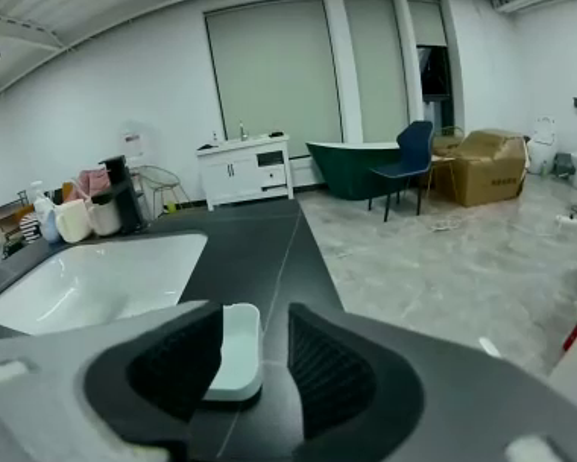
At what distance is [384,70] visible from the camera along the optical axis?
259.4 cm

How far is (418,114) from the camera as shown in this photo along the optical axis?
2.778m

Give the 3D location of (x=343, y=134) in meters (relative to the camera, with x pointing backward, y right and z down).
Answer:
(-2.874, 0.766, -1.260)

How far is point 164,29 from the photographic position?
196.8cm

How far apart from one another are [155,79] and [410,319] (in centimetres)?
347.1

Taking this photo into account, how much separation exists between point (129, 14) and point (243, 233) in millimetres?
3460

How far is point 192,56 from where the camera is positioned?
2187 mm

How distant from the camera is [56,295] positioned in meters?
0.371

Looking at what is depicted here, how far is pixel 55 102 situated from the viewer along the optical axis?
2063 millimetres

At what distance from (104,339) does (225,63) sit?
3.258 metres

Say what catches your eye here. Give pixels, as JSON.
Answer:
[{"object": "dish", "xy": [237, 353]}]

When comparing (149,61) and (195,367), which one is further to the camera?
(149,61)

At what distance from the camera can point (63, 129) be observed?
226.1 centimetres

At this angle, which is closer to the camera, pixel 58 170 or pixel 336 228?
pixel 336 228

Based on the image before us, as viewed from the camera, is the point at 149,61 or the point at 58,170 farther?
the point at 58,170

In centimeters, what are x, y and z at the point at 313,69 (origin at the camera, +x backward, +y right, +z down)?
(-252.7, 38.0, -206.3)

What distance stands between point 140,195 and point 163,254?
2.583m

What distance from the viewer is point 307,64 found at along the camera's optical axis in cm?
249.5
